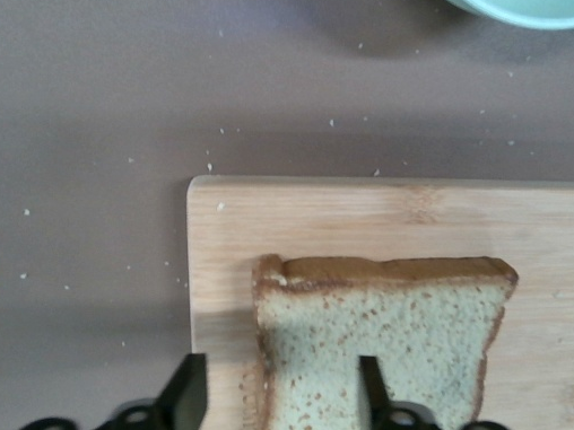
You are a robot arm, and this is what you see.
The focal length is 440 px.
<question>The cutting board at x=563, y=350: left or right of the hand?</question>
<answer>right</answer>
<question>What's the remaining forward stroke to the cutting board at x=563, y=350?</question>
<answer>0.066 metres</answer>
